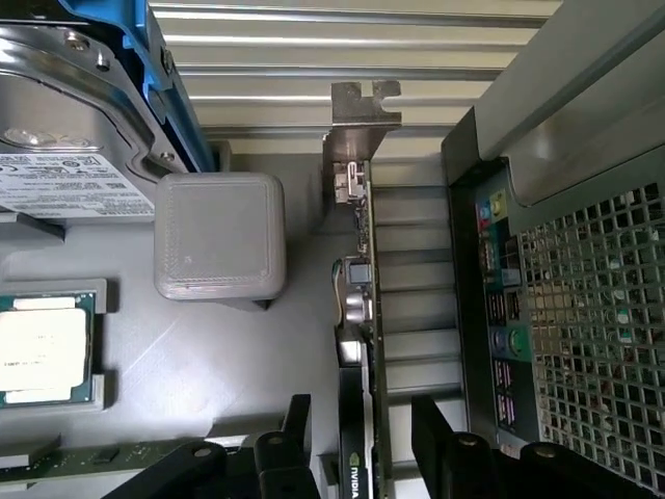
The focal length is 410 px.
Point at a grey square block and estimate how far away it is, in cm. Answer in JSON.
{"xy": [217, 234], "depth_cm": 8.8}
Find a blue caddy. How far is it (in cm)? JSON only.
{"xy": [126, 16], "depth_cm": 8.4}
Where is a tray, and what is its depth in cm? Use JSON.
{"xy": [42, 347], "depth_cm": 19.3}
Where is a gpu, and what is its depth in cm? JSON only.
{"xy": [366, 313], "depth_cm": 14.8}
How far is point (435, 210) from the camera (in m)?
0.247
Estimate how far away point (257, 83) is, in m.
0.251
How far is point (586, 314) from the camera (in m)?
0.152
